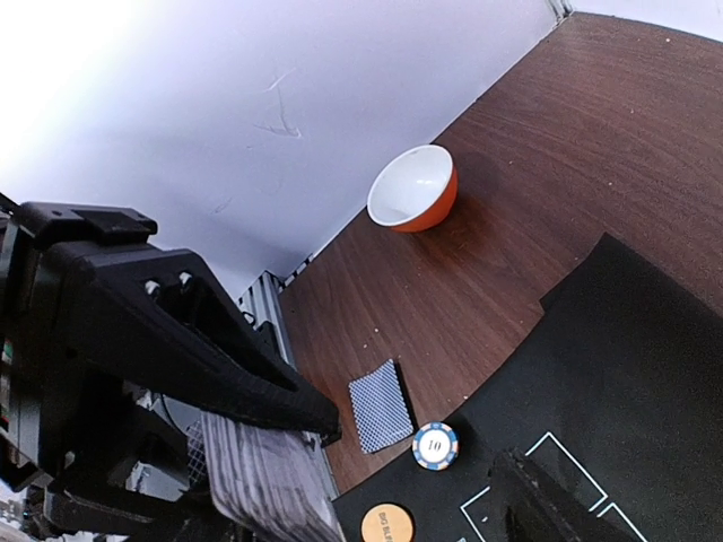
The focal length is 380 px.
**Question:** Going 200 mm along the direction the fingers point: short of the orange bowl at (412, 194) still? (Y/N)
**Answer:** Y

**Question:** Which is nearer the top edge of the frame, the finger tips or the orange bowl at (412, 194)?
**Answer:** the orange bowl at (412, 194)

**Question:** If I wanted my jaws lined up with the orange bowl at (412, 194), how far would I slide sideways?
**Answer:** right: 5.5 cm

